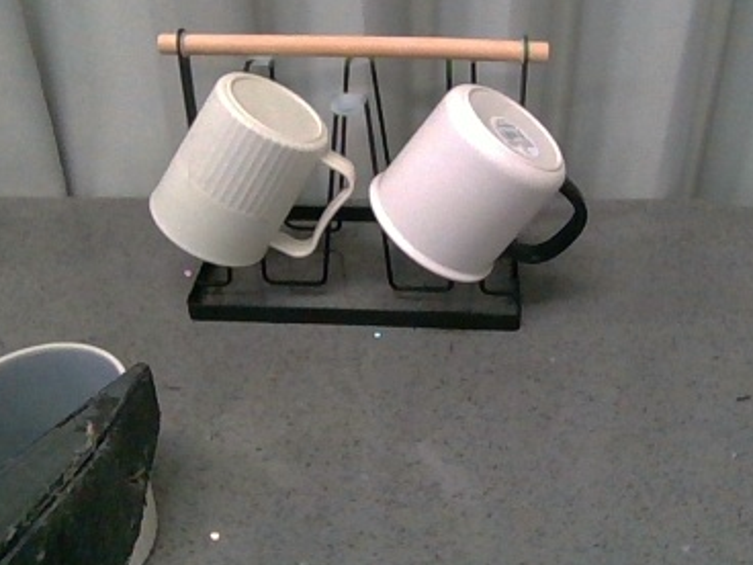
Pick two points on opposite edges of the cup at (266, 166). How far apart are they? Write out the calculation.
True size: about 11.6 cm
Edge pixels: (211, 263), (304, 102)
Apparent size = sqrt((304 - 211)^2 + (263 - 102)^2) = 186 px
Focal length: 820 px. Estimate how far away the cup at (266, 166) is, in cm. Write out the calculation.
Depth = focal length * true size / apparent size = 820 * 11.6 / 186 = 51.1 cm
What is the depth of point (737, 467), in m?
0.447
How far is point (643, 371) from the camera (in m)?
0.515
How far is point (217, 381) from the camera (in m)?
0.505
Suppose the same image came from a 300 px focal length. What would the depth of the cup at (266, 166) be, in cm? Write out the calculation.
Depth = focal length * true size / apparent size = 300 * 11.6 / 186 = 18.7 cm
